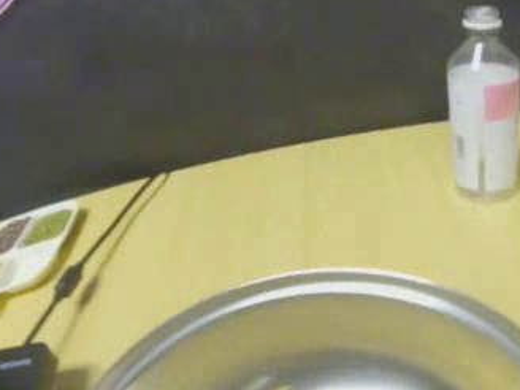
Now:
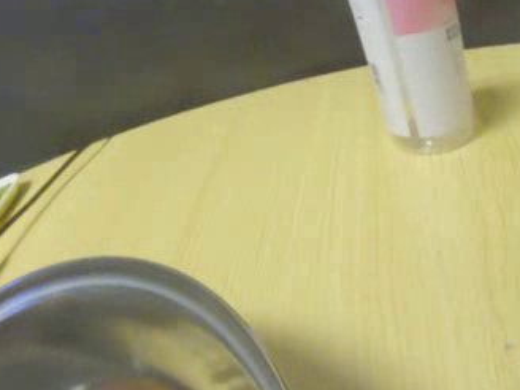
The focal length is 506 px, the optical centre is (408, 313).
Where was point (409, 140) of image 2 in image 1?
[474, 192]
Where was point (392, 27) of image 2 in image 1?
[483, 114]
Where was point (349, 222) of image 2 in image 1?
[448, 250]
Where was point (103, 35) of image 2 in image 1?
[179, 77]
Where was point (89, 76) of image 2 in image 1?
[156, 114]
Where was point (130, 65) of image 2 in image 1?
[200, 108]
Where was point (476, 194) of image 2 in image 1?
out of view
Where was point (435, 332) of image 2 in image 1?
out of view
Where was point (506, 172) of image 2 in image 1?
out of view
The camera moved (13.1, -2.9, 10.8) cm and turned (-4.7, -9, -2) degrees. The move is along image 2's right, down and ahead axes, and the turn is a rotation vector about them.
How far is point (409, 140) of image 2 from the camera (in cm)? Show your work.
Match in image 1: (474, 192)
Lens distortion: too large to triangulate
Estimated depth ≈ 30.7 cm
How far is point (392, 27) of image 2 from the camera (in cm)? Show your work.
Match in image 1: (483, 114)
Lens distortion: too large to triangulate
Estimated depth ≈ 23.8 cm
